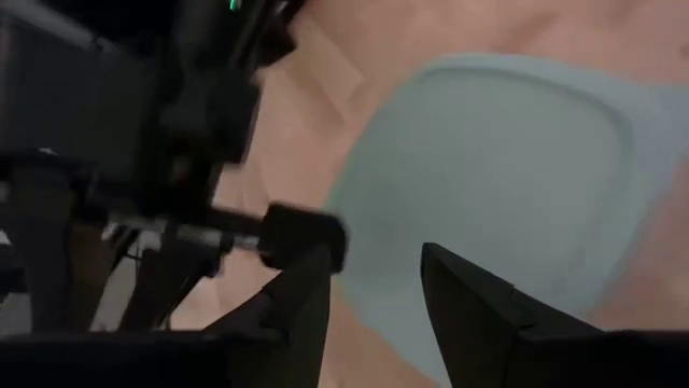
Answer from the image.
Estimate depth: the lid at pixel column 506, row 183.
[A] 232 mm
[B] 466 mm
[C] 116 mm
[A]
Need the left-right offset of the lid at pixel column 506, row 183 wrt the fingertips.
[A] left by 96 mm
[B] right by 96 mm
[B]
